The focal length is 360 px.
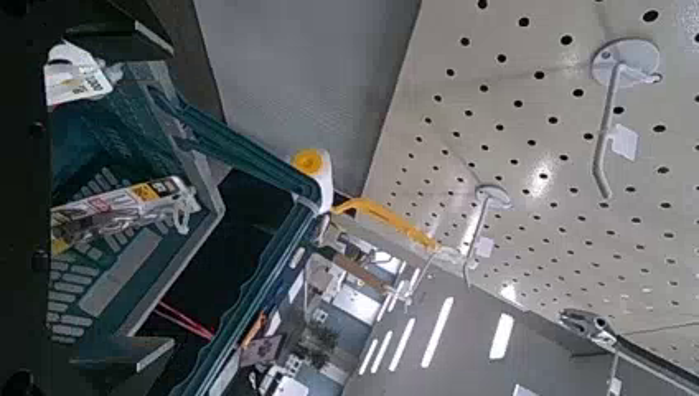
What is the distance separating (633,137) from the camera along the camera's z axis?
0.191 meters

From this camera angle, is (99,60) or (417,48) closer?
(99,60)

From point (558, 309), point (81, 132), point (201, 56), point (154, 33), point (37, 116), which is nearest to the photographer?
point (37, 116)

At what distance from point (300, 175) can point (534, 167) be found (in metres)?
0.216

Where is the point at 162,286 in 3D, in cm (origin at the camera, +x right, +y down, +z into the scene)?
(-17.7, 7.9, 33.3)

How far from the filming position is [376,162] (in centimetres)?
42.7

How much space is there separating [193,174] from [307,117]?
0.666 feet

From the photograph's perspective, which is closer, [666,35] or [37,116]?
[37,116]

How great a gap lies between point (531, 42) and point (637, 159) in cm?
12.4

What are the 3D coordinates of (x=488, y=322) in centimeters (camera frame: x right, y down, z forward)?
(118.9, 104.7, 309.5)

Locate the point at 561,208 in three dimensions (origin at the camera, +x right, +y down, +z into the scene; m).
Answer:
(0.202, 0.006, 0.344)

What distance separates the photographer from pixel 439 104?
1.031ft

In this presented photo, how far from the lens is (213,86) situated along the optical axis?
1.713ft

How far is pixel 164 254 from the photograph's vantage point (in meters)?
0.346

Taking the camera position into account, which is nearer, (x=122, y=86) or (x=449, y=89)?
(x=122, y=86)

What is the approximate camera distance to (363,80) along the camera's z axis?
1.212 feet

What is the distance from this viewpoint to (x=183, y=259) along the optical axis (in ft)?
1.130

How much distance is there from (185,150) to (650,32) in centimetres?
31.2

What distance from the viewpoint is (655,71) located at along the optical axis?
0.711 ft

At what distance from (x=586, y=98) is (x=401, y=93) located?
0.144 meters

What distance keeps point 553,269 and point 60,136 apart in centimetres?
55.0

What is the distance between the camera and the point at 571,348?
2.575 m

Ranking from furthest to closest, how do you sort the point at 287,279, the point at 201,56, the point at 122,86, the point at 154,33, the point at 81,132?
the point at 287,279
the point at 201,56
the point at 81,132
the point at 122,86
the point at 154,33
